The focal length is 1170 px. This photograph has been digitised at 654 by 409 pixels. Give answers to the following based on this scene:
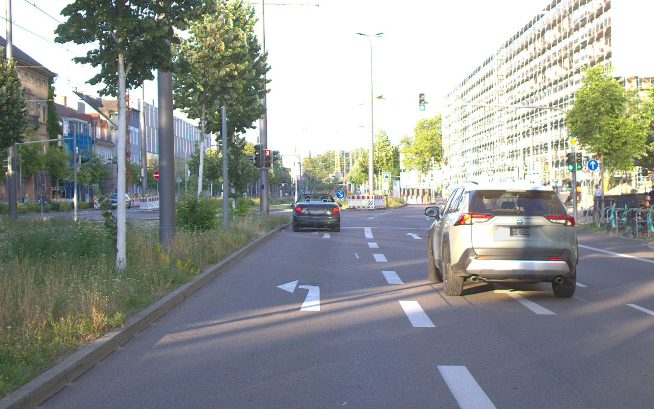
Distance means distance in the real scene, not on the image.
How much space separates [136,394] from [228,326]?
4403mm

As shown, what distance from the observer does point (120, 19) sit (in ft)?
59.8

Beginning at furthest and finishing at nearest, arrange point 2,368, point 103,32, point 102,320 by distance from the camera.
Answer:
point 103,32
point 102,320
point 2,368

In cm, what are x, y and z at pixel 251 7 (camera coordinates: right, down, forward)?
(-244, -635, 3869)

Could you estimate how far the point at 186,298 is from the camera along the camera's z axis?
1516 centimetres

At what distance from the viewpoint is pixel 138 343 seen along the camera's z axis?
37.5 ft

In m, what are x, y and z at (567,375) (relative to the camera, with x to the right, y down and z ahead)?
(2.08, 1.49, 9.99)

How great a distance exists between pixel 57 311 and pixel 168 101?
1214 centimetres

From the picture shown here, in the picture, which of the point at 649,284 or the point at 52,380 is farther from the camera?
the point at 649,284

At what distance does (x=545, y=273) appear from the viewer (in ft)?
50.4

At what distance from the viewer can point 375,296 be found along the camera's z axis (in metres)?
17.0

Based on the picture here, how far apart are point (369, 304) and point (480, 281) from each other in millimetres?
1527

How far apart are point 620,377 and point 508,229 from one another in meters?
5.78

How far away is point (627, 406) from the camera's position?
8465mm

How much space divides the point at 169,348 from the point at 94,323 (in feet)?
2.58

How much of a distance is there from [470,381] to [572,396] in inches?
38.3

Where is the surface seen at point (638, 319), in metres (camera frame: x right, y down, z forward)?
(3.85, 1.45, 14.35)

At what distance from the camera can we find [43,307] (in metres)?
12.3

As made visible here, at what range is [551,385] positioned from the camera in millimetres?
9318

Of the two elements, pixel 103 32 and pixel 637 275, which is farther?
pixel 637 275

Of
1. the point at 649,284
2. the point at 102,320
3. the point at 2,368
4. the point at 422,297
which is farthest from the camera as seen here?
the point at 649,284

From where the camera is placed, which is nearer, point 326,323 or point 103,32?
point 326,323

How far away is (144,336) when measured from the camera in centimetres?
1195
